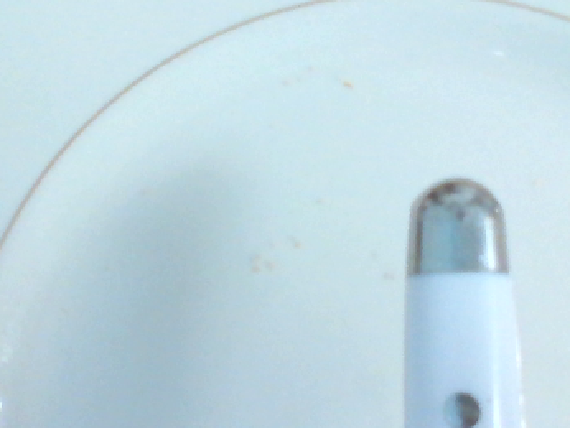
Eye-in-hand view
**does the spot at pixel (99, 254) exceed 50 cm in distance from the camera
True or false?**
false

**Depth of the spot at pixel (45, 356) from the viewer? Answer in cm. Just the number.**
20

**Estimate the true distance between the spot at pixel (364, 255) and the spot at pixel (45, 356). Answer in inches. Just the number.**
3

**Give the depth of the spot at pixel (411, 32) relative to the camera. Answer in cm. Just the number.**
21

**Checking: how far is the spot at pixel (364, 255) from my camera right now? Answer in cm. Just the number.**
20

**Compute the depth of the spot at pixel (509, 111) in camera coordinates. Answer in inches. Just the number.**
8

